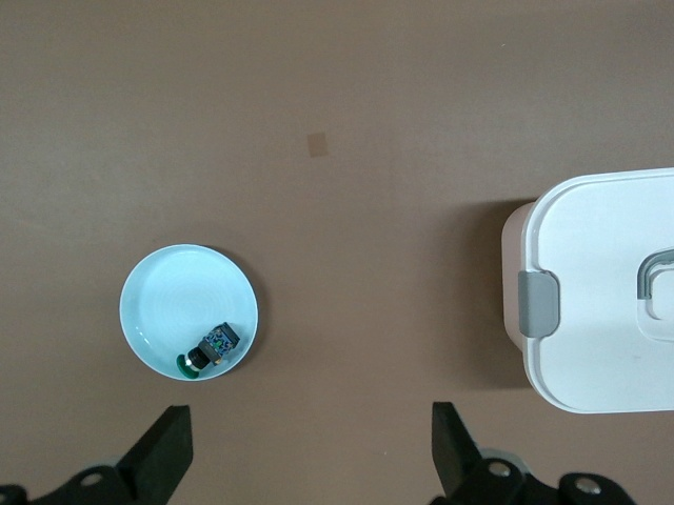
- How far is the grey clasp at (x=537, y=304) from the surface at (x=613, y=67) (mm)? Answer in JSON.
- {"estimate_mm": 341}
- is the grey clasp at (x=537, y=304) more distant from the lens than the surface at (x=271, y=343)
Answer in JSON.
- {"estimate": false}
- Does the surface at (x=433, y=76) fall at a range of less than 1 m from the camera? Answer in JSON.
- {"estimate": true}
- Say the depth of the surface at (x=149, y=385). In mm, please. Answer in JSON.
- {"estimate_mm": 571}
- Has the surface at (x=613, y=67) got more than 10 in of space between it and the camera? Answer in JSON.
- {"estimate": true}
